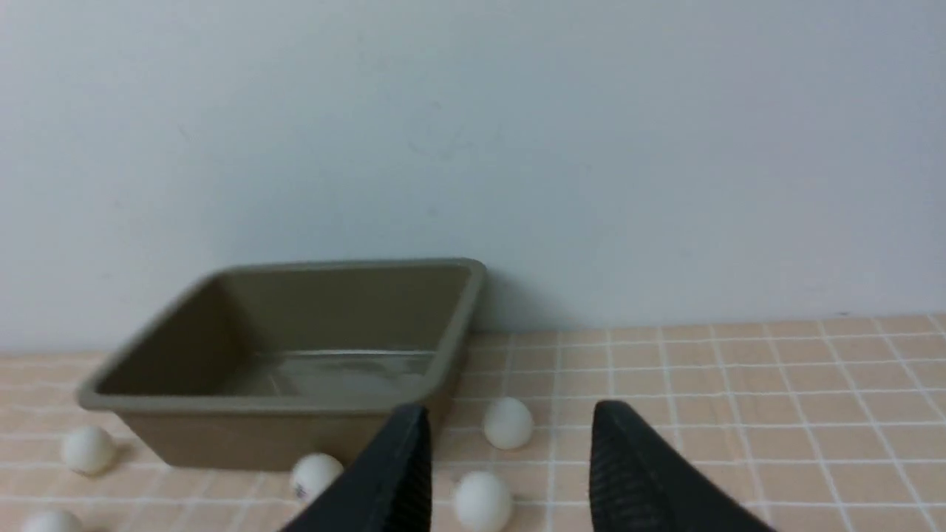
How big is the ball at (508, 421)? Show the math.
True size ≈ 4.0 cm
Edges: (508, 397), (508, 449)
Size in the image = 449 − 397 = 52 px
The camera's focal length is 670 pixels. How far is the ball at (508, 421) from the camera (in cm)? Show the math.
Depth = focal length × true size ÷ size in the image = 670 × 4.0 ÷ 52 = 51.5 cm
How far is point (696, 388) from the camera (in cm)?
57.7
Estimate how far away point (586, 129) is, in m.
0.588
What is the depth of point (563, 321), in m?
0.687
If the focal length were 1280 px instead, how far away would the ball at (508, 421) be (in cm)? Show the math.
Depth = focal length × true size ÷ size in the image = 1280 × 4.0 ÷ 52 = 98.5 cm
